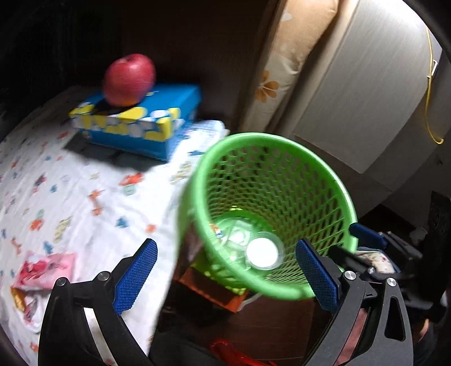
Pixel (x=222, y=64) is 5.2 in above the bed.
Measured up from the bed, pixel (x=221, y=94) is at 2.6 in.
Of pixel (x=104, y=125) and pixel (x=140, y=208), pixel (x=140, y=208) is lower.
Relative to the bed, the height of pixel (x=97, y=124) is 2.7 in.
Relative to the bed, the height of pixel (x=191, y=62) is 5.0 in.
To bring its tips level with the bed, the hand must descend 3.4 in.
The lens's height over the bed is 8.4 in.
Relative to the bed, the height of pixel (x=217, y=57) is 5.7 in.
